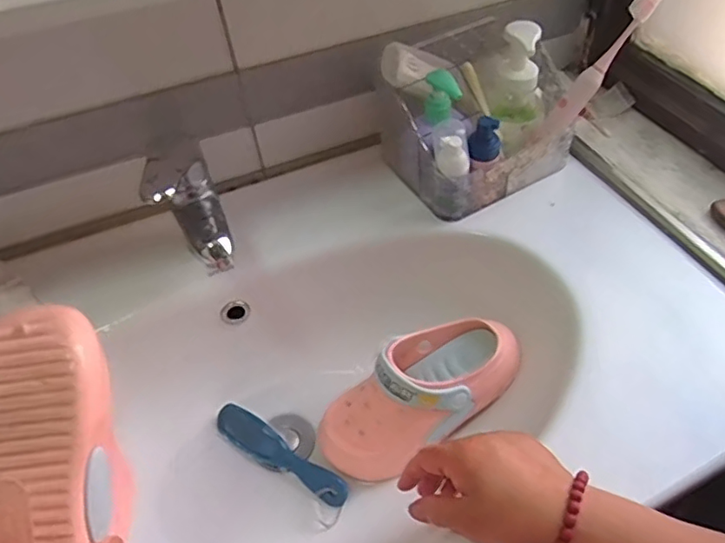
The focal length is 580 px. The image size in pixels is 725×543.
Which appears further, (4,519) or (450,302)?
(450,302)

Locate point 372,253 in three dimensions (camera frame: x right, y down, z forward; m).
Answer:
(0.012, -0.020, 0.647)

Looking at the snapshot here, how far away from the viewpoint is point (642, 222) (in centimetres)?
58.9

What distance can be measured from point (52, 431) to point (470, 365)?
0.358 m

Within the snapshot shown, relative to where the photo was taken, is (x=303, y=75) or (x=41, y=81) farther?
(x=303, y=75)

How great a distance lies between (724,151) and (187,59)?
564 millimetres

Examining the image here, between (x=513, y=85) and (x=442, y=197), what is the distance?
5.79 inches

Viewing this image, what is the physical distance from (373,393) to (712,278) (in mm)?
341

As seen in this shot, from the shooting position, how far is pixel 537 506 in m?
0.363

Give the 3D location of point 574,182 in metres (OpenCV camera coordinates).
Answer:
(0.241, -0.101, 0.647)

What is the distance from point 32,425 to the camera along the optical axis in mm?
358

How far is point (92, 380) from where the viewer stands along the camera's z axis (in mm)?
368

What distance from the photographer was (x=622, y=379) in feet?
1.754

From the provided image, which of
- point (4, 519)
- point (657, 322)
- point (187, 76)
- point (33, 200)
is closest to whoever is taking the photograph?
point (4, 519)

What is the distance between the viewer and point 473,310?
61.6 cm

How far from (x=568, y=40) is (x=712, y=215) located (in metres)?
0.317

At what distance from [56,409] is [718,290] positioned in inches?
21.13

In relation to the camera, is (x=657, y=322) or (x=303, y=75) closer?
(x=657, y=322)

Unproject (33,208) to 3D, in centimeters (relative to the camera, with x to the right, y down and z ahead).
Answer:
(-34.9, -6.8, 64.6)

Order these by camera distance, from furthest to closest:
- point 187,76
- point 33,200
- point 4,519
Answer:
1. point 33,200
2. point 187,76
3. point 4,519

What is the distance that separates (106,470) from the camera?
1.238 ft

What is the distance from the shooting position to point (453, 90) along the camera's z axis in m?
0.567

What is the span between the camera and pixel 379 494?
0.524 metres
